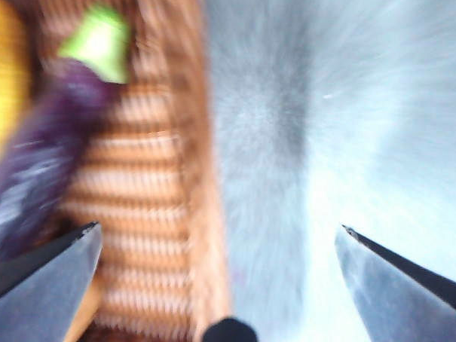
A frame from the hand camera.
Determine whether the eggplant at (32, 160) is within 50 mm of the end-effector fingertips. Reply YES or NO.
NO
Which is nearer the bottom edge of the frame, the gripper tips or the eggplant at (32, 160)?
the gripper tips
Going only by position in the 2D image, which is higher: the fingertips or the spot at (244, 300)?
the fingertips
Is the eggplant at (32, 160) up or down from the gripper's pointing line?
up
